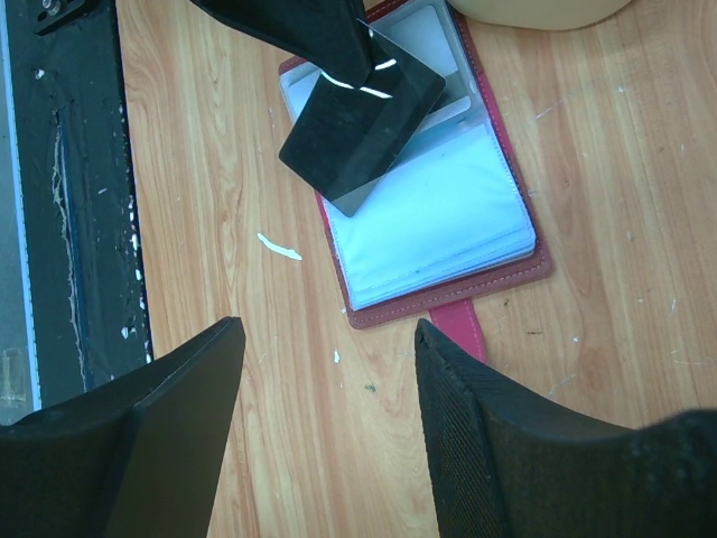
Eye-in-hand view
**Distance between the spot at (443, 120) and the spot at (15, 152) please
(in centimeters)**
35.7 cm.

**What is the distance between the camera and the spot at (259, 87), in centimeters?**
28.9 cm.

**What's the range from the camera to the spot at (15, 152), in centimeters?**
38.3 cm.

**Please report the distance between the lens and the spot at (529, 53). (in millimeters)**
227 mm.

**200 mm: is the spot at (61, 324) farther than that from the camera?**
Yes.

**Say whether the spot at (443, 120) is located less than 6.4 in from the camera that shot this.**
No.

